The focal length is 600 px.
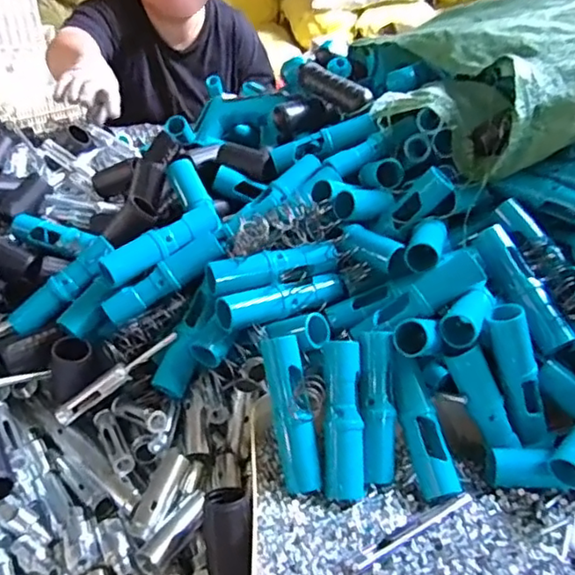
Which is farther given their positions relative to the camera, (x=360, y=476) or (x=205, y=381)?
(x=205, y=381)

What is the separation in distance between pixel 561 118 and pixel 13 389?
566mm

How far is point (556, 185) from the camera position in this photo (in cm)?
56.5

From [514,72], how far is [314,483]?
0.40 metres

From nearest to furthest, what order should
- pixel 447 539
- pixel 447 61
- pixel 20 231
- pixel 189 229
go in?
pixel 447 539 → pixel 189 229 → pixel 20 231 → pixel 447 61

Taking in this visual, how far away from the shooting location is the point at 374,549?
417mm

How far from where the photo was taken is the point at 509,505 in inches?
18.44

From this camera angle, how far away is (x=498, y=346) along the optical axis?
0.49 meters

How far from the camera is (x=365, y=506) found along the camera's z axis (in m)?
0.46

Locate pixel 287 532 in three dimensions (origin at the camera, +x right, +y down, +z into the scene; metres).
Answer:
(-0.001, 0.178, 0.431)

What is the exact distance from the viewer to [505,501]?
0.47 metres

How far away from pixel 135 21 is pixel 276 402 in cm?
111.4

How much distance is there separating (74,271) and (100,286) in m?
0.04

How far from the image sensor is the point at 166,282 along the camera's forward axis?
1.774 ft

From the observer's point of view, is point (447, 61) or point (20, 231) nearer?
point (20, 231)

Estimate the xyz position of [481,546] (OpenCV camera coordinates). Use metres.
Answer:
(0.140, 0.188, 0.433)

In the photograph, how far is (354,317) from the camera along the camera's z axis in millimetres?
524

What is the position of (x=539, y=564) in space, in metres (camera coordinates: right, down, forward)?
(0.179, 0.198, 0.427)

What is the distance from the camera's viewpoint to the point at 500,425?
1.610ft

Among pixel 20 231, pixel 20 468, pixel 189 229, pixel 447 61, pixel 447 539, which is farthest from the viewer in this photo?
pixel 447 61

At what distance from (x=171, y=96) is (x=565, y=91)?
104.5 cm

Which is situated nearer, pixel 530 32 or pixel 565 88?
pixel 565 88

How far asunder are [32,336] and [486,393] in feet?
1.35
